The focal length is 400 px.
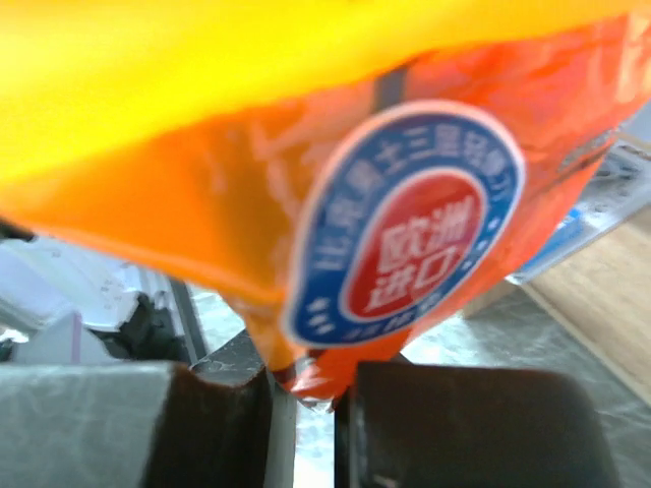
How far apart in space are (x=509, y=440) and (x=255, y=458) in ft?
0.166

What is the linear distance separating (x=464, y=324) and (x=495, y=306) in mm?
52

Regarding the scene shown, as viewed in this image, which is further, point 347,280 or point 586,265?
point 586,265

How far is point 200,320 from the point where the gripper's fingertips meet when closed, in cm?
62.2

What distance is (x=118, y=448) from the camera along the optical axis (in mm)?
30

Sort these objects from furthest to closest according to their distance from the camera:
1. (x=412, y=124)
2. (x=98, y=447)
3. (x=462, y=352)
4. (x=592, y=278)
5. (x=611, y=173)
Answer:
1. (x=462, y=352)
2. (x=611, y=173)
3. (x=592, y=278)
4. (x=412, y=124)
5. (x=98, y=447)

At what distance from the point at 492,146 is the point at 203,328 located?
2.301 feet

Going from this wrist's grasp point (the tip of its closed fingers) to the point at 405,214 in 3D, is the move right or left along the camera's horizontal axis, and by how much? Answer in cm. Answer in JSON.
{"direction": "right", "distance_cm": 1.7}

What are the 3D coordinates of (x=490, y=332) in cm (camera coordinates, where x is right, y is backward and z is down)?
(21.2, -53.6, 12.2)

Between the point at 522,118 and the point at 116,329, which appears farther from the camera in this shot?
the point at 116,329

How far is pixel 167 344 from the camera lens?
0.661m

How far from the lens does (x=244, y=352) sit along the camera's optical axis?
0.286ft

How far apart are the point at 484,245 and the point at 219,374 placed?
0.055 metres

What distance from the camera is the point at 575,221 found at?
13.22 inches

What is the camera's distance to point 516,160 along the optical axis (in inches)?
2.71

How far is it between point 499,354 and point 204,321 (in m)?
0.483

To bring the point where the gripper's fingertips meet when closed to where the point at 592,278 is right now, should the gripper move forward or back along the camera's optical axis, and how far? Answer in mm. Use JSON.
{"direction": "forward", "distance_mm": 168}

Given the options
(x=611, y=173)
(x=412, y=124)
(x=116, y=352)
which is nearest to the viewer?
(x=412, y=124)

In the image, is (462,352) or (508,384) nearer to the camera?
(508,384)

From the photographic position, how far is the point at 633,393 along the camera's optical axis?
1.444 feet

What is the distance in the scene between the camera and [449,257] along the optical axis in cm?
7.5

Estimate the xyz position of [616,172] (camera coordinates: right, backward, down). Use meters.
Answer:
(0.266, -0.371, -0.065)

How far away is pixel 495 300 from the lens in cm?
56.4

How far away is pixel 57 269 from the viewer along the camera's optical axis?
459mm

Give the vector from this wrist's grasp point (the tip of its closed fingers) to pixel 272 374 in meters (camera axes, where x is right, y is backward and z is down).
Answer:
(-0.006, 0.077, 0.006)

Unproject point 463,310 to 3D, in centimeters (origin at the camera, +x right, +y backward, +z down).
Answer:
(18.5, -56.9, 9.8)

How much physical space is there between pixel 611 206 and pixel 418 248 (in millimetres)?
367
